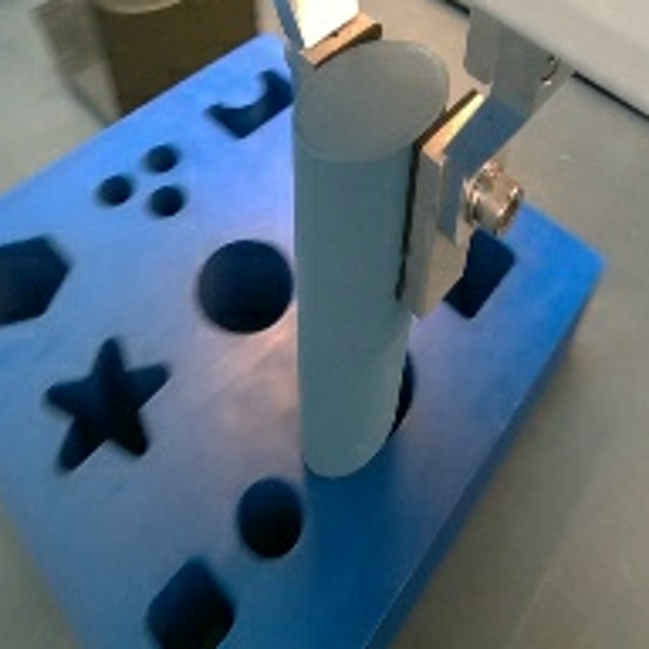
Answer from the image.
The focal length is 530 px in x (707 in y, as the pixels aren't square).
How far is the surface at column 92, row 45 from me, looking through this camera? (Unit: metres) The depth is 0.400 m.
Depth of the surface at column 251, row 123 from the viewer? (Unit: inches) Roughly 12.1 in from the viewpoint.
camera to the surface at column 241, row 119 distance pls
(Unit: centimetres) Looks like 30.3 cm.
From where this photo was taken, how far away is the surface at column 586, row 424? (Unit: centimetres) I'd say 25.2 cm.
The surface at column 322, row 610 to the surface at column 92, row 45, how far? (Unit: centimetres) I'd say 36.7 cm.
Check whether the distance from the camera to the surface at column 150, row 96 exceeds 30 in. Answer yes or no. No
